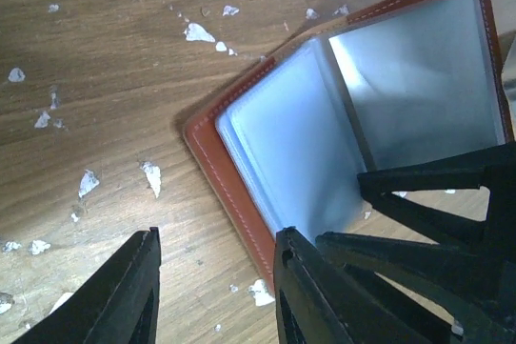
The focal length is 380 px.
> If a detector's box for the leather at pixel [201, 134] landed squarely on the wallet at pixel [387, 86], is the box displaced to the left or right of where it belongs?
right
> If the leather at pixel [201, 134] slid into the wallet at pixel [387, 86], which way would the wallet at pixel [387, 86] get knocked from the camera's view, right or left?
right
